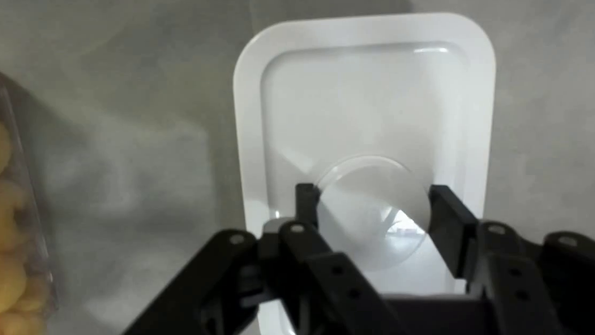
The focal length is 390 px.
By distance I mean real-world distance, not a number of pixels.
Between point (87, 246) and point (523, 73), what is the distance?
0.845ft

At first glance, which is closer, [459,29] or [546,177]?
[459,29]

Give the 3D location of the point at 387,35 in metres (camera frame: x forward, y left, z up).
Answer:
(0.174, -0.040, 0.059)

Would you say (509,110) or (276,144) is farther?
(509,110)

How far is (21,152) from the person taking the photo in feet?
0.611

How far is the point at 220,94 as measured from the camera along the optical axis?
7.66 inches

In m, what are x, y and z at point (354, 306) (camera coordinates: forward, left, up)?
(0.084, -0.012, -0.030)

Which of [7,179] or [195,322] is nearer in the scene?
[195,322]

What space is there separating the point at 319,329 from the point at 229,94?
0.135 m

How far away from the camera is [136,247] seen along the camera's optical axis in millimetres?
218

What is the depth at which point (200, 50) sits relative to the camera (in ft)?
0.608

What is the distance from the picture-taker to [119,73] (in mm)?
183

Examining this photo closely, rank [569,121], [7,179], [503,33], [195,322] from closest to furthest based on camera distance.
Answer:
[195,322] < [7,179] < [503,33] < [569,121]

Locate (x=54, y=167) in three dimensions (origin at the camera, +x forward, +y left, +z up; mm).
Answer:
(195, 119, 0)

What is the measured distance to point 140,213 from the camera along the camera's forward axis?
0.693ft

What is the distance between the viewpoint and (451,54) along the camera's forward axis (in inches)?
7.35

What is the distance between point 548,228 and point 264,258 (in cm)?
23.3

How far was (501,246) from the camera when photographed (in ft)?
0.372

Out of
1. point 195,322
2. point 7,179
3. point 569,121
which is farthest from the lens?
point 569,121

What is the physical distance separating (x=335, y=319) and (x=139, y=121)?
15.0 centimetres

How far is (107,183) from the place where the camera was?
202 mm
